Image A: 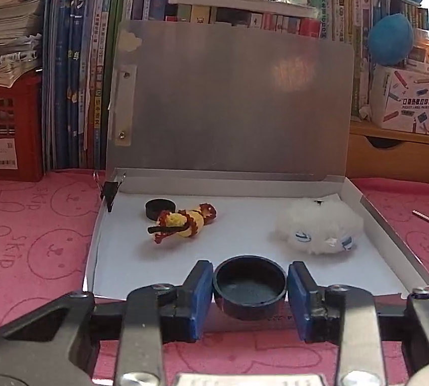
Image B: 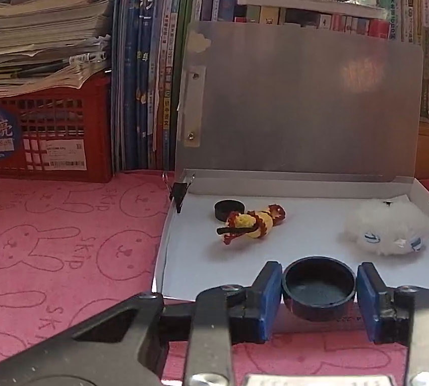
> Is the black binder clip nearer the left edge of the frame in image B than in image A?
No
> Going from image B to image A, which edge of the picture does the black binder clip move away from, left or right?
Right
